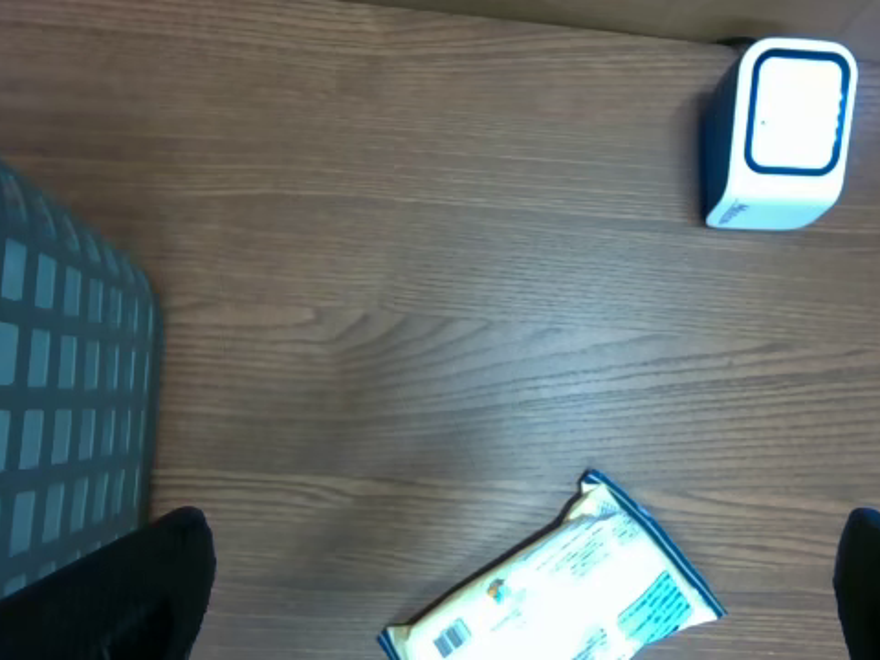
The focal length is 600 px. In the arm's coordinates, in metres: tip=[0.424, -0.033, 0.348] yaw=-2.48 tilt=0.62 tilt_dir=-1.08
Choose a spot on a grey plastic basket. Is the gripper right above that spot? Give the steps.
Grey plastic basket: at (41, 301)
Where the gripper would land: (454, 448)
Gap right in the picture ~ -0.193 m
Gap up in the picture ~ 0.071 m
Picture right, in the arm's axes = (cos(yaw), sin(yaw)) = (cos(-2.48), sin(-2.48)) = (-0.789, -0.614)
Picture up, in the arm's axes = (-sin(yaw), cos(yaw)) = (0.614, -0.789)
Move = gap right * picture right + gap up * picture up = -0.193 * (-0.789, -0.614) + 0.071 * (0.614, -0.789) = (0.196, 0.062) m
New position = tip + move = (0.424, -0.033) + (0.196, 0.062) = (0.620, 0.029) m
Length of the move = sqrt(0.196**2 + 0.062**2) = 0.206 m
Lined up (within 0.02 m)? 0.206 >= 0.02, so no
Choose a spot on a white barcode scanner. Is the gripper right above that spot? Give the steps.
White barcode scanner: at (774, 147)
Where the gripper would land: (454, 448)
Gap right in the picture ~ 0.220 m
Gap up in the picture ~ 0.214 m
Picture right, in the arm's axes = (cos(yaw), sin(yaw)) = (cos(-2.48), sin(-2.48)) = (-0.789, -0.614)
Picture up, in the arm's axes = (-sin(yaw), cos(yaw)) = (0.614, -0.789)
Move = gap right * picture right + gap up * picture up = 0.220 * (-0.789, -0.614) + 0.214 * (0.614, -0.789) = (-0.042, -0.304) m
New position = tip + move = (0.424, -0.033) + (-0.042, -0.304) = (0.382, -0.337) m
Length of the move = sqrt((-0.042)**2 + (-0.304)**2) = 0.307 m
Lined up (within 0.02 m)? 0.307 >= 0.02, so no
